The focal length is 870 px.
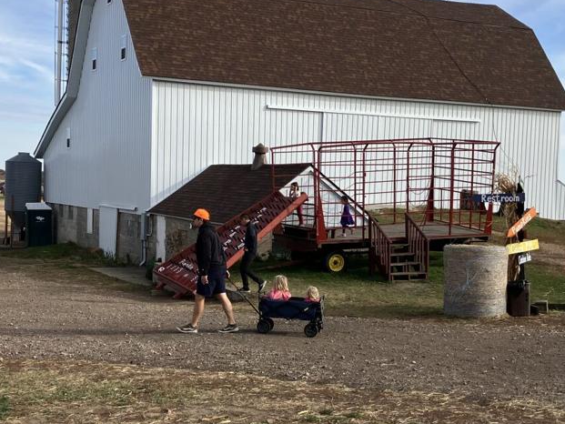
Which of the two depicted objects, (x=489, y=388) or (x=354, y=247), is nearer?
(x=489, y=388)

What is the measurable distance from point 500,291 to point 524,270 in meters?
0.83

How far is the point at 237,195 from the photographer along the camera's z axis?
21814 millimetres

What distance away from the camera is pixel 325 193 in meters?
24.1

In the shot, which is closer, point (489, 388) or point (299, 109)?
point (489, 388)

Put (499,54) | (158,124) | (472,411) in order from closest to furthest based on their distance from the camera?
(472,411)
(158,124)
(499,54)

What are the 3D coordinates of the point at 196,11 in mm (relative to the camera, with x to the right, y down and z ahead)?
(-2772, -6427, 27867)

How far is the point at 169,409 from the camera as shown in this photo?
313 inches

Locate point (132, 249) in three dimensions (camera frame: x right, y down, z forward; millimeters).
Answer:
(-4598, 1156, 26429)

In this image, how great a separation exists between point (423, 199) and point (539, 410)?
19721 millimetres

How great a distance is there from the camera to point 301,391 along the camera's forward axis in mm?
8901

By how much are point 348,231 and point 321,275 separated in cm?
155

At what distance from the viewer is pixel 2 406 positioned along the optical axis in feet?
26.2

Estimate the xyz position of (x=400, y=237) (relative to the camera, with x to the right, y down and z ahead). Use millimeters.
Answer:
(2824, 599, 20725)

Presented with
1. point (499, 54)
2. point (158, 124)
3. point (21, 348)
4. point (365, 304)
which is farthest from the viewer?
point (499, 54)

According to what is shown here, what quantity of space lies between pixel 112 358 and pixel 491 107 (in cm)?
2226

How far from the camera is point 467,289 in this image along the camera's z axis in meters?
15.1

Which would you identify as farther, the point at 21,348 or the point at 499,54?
the point at 499,54

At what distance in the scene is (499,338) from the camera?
1283 centimetres

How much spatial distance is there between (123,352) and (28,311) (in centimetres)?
479

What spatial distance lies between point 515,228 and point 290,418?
9.05 m

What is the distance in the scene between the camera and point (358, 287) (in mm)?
19119

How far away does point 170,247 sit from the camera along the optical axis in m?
23.4
